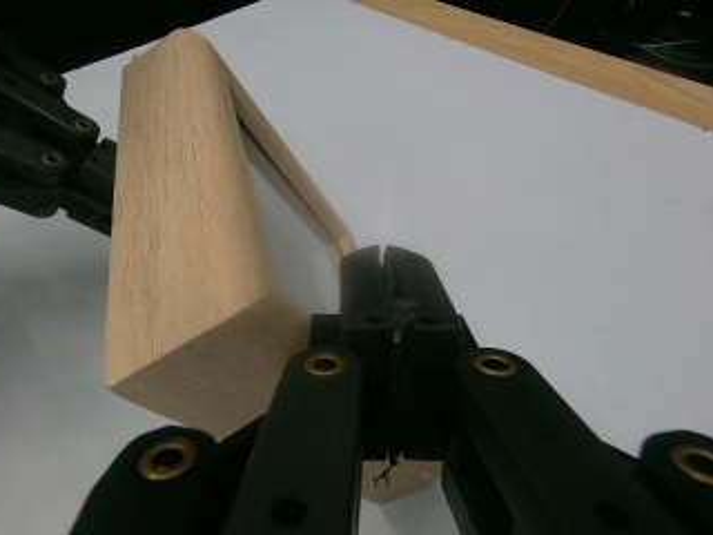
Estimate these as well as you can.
The real-world distance between the surface at (437, 442) and the surface at (201, 444) is approximately 4.2 cm.
The surface at (437, 442) lies at roughly 8.2 cm from the camera.
Given the surface at (665, 219) and the surface at (593, 56), the farther one from the lens is the surface at (593, 56).
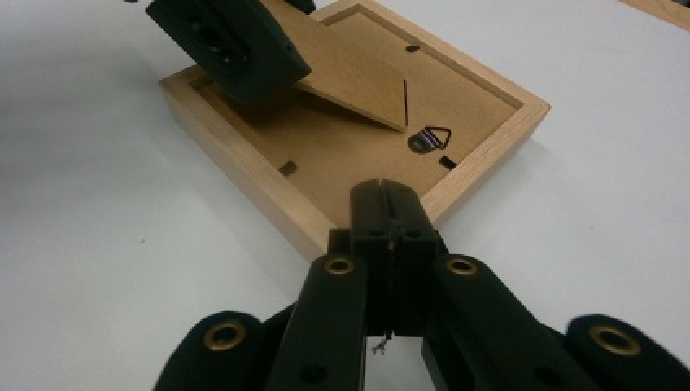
The real-world distance between the surface at (259, 26) and the surface at (412, 238) is approximately 6.9 cm.
The surface at (484, 153) lies at roughly 13.7 cm from the camera.
Given the surface at (259, 26) and the surface at (539, 287), the farther one from the lens is the surface at (539, 287).
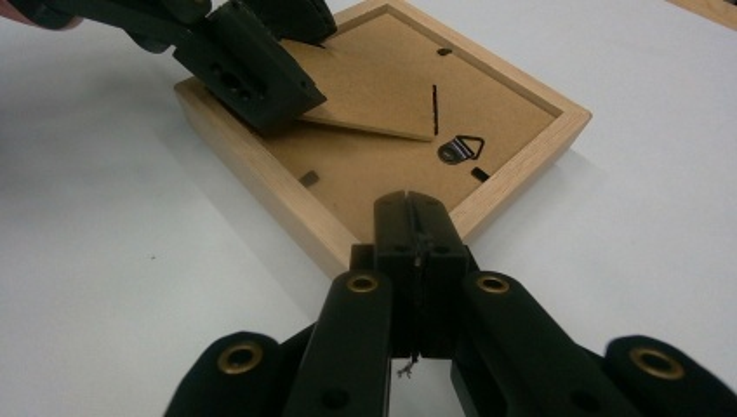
The real-world distance between the surface at (431, 172) and the surface at (237, 311) is approximately 8.4 cm.
The surface at (371, 301) lies at roughly 6.4 cm from the camera.
Given the surface at (438, 32) and the surface at (237, 311), the farther one from the lens is the surface at (438, 32).
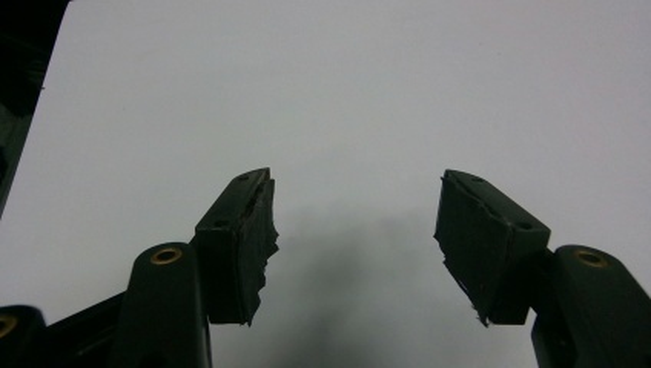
The real-world distance between the surface at (59, 301) and the surface at (507, 155) is approximately 23.1 cm.
The surface at (59, 301) lies at roughly 14.3 cm from the camera.
Given the surface at (507, 155) and the surface at (277, 302), the farther one from the lens is the surface at (507, 155).
